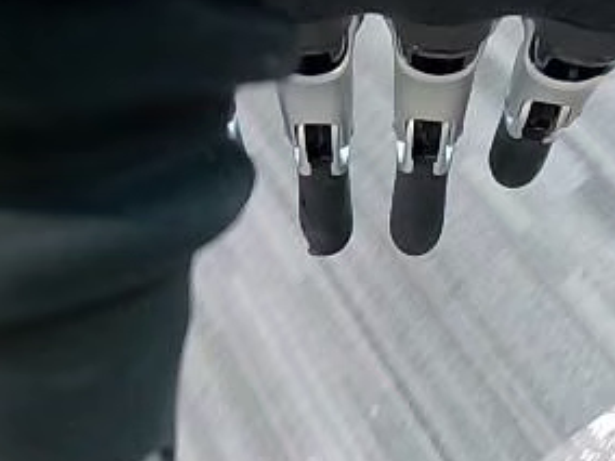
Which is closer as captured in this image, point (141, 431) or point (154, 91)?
point (154, 91)

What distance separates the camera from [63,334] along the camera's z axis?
70mm

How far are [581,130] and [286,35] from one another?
1.907ft

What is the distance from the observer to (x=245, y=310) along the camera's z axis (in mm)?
733

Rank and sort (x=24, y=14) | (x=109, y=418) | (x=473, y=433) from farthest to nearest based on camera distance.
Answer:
(x=473, y=433) > (x=109, y=418) > (x=24, y=14)

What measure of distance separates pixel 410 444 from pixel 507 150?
1.494 ft

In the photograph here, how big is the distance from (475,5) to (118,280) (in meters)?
0.05

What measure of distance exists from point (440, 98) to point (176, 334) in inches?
2.88

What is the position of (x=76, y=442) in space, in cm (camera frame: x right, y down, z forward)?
(-2.6, 2.4, 7.6)

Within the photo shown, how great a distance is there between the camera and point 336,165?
0.14 meters

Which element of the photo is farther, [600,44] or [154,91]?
[600,44]

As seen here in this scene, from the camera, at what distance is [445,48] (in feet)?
0.33

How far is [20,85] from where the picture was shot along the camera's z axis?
56 mm

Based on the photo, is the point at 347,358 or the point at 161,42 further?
the point at 347,358

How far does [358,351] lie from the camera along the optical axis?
0.64 metres

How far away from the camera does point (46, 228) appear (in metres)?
0.06

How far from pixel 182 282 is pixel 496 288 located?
0.54 metres

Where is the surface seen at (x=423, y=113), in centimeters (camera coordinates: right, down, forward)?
(2.4, -2.3, 13.2)

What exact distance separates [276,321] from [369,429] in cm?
16.2

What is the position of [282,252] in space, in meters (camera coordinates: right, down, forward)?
(-0.026, 0.025, 0.730)

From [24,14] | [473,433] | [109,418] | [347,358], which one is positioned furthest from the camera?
[347,358]

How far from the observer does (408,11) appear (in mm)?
78

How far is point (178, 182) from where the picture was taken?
0.219ft
